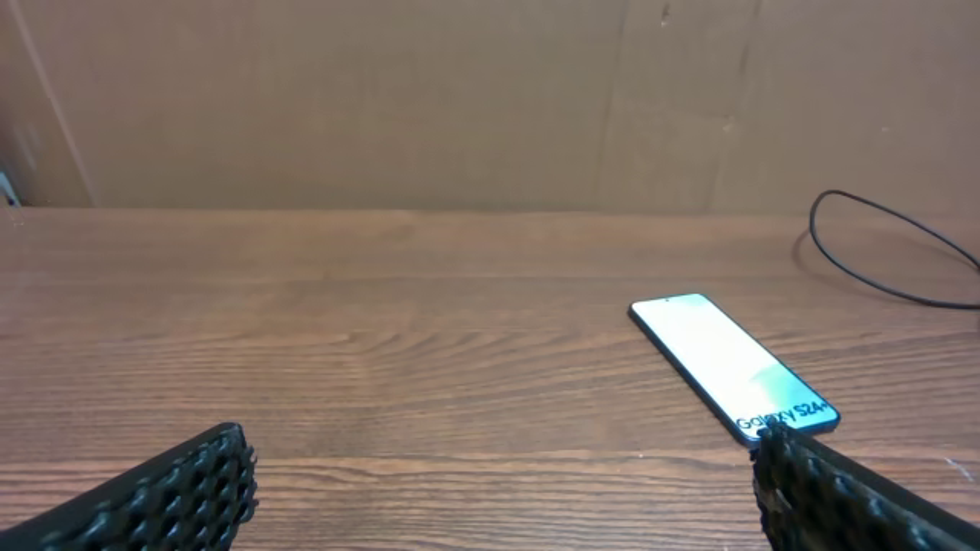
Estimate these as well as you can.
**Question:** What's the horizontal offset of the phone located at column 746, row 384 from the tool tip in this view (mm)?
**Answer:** Right: 179 mm

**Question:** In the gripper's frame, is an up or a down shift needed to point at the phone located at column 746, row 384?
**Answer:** Down

